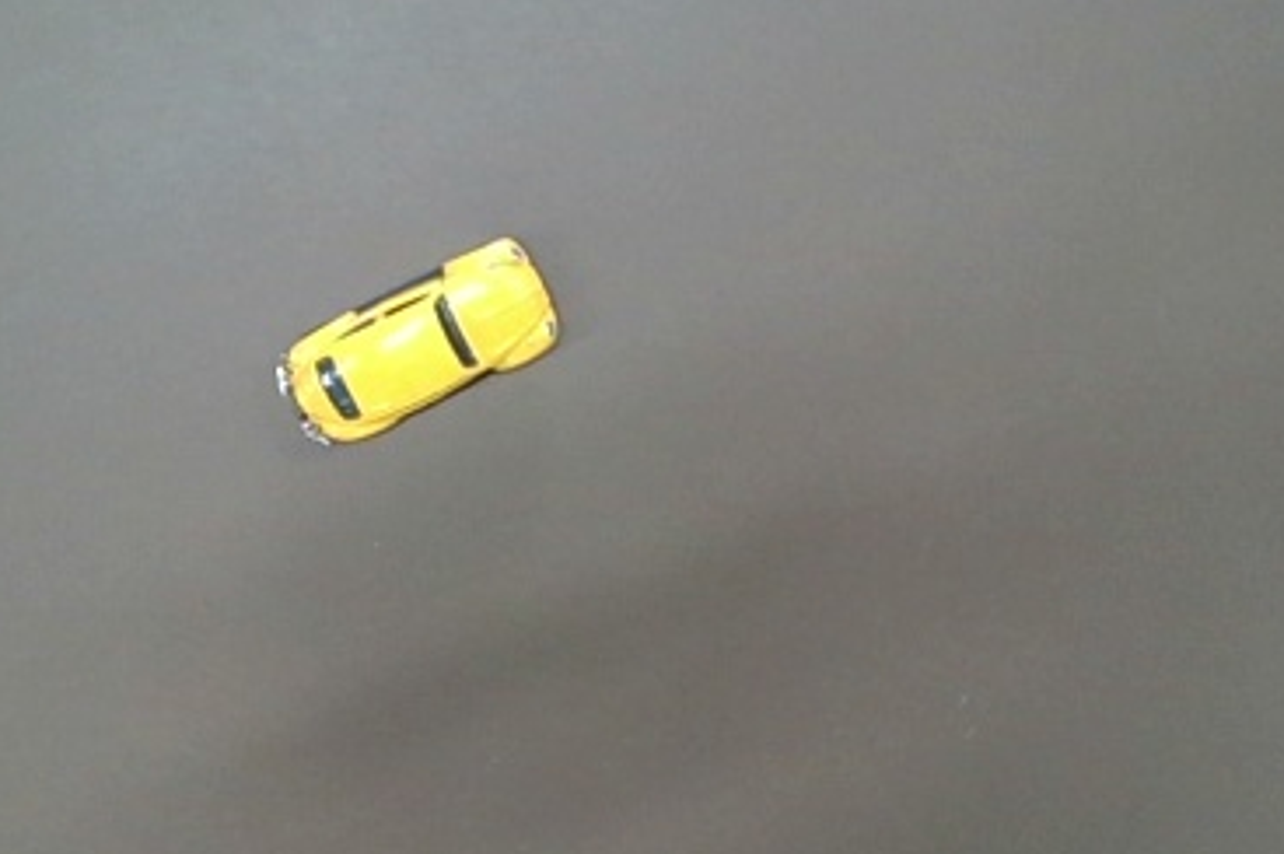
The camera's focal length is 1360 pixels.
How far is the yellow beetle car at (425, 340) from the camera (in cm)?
52.3
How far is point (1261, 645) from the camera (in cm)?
59.4
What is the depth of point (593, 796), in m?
0.594
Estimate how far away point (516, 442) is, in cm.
55.4
